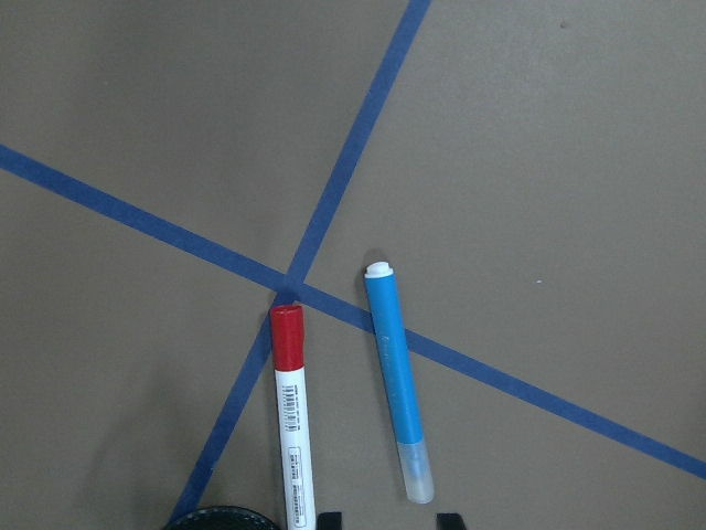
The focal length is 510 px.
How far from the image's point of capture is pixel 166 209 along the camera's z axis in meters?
0.250

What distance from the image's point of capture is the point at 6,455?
0.251 meters

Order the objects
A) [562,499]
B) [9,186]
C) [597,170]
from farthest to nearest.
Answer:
1. [562,499]
2. [597,170]
3. [9,186]

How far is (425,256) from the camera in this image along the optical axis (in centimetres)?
27.4

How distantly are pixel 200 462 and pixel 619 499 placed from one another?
251mm

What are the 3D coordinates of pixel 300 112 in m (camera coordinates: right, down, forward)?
(-0.026, -0.077, 0.254)

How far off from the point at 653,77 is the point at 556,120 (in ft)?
0.204

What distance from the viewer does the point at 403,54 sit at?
0.259m

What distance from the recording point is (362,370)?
276 millimetres

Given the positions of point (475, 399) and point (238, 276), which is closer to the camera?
point (238, 276)

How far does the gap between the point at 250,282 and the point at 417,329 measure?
0.093 meters

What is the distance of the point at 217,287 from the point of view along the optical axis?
0.258 m

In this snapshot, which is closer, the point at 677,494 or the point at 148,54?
the point at 148,54

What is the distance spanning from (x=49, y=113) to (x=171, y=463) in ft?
0.595

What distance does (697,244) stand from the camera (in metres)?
0.300

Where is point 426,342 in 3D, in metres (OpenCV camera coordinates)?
(0.040, 0.041, 0.280)

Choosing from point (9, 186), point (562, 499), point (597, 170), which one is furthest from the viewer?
point (562, 499)

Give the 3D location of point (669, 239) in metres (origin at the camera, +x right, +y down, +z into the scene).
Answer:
(0.183, -0.016, 0.296)

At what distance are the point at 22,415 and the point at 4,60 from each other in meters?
0.168

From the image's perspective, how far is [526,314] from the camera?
0.288 metres

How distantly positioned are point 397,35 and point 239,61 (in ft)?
0.261

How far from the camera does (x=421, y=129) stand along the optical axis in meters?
0.265

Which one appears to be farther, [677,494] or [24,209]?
[677,494]
